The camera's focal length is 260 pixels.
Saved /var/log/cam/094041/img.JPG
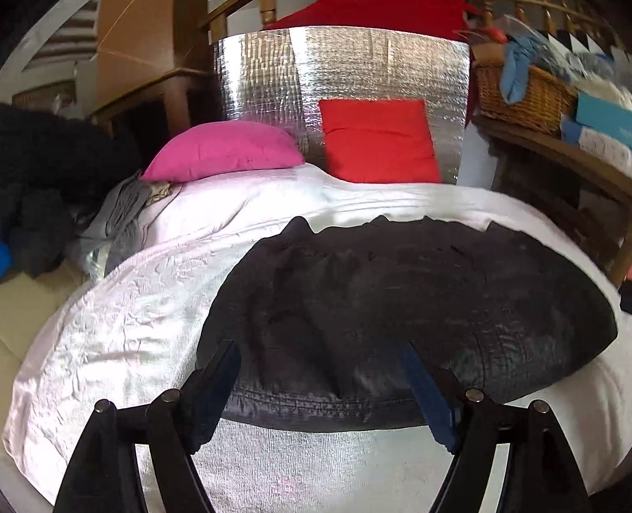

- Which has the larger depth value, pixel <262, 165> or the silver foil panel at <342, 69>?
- the silver foil panel at <342, 69>
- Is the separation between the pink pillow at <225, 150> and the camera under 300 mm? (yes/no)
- no
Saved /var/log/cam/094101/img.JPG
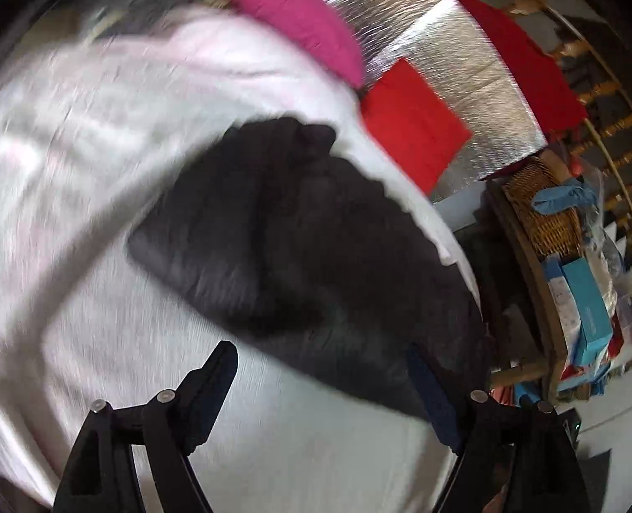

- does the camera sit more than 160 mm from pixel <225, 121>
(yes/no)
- yes
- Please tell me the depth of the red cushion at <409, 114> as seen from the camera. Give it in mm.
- 716 mm
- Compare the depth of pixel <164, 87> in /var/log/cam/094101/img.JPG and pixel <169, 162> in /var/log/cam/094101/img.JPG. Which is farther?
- pixel <164, 87> in /var/log/cam/094101/img.JPG
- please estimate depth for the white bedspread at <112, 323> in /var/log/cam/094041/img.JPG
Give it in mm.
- 288 mm
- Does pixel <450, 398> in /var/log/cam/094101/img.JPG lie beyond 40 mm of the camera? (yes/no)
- yes
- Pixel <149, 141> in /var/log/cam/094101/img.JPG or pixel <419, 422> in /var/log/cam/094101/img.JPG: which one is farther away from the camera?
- pixel <419, 422> in /var/log/cam/094101/img.JPG
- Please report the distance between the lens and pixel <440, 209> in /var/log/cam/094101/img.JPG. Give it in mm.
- 1126 mm
